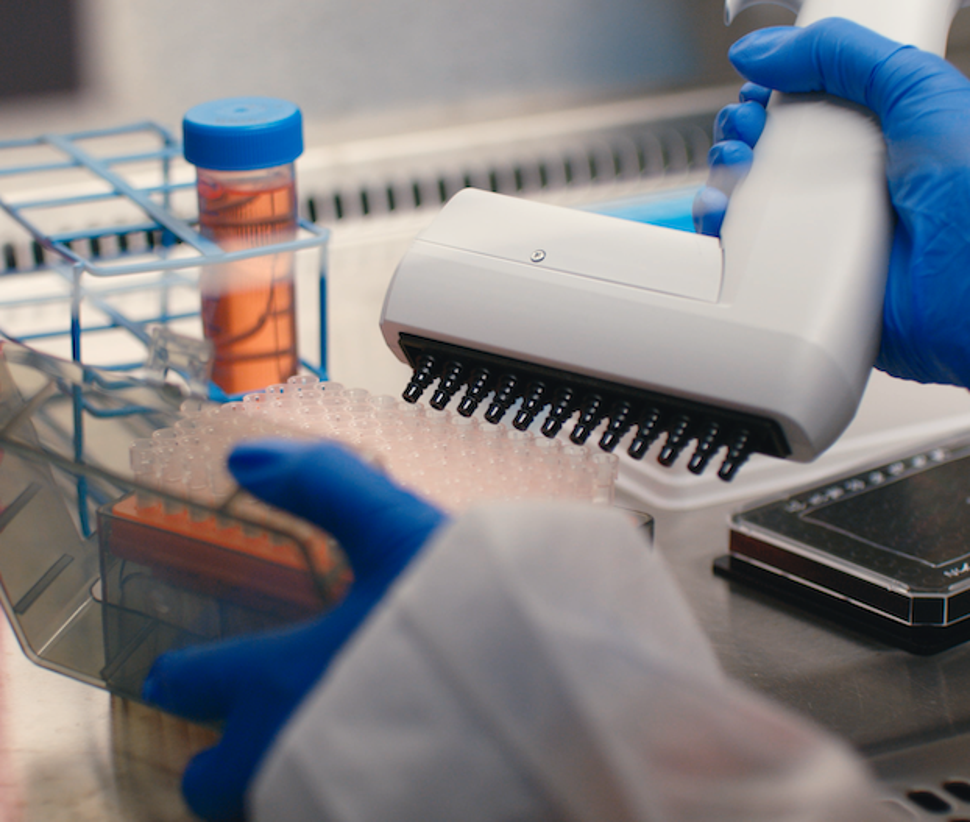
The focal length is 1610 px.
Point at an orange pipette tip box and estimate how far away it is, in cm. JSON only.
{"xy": [220, 557], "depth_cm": 36.3}
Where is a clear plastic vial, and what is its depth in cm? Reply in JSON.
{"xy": [242, 222], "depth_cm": 50.6}
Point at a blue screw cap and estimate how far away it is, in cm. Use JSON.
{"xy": [242, 133], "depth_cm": 47.7}
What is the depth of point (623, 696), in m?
0.310
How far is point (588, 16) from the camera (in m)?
0.733
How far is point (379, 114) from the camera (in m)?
0.705
